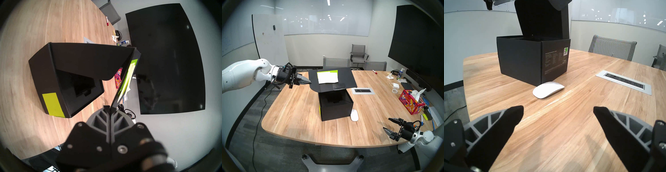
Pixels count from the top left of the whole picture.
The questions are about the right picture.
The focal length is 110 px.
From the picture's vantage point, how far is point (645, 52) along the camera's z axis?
191.9cm

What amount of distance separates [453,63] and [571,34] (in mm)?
2766

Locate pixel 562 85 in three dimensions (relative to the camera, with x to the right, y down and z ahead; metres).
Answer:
(0.024, -0.002, 0.371)

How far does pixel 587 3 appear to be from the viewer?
2.32 m

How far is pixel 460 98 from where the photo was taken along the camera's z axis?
1.48 metres

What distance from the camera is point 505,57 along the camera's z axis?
39.9 centimetres

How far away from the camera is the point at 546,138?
8.21 inches

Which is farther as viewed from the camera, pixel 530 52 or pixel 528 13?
pixel 528 13

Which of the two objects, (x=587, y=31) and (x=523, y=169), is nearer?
(x=523, y=169)

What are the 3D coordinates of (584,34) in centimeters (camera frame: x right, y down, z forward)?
(76.4, -133.3, 265.1)

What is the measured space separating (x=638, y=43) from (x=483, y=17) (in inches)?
118.42

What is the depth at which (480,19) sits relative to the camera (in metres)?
1.58

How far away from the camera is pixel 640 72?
0.60 metres

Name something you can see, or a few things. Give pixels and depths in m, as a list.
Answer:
- mouse [548, 89]: 0.336 m

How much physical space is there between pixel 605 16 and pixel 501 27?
223.7cm

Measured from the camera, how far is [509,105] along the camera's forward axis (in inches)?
11.18

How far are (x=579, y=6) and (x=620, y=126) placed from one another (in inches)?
126.42
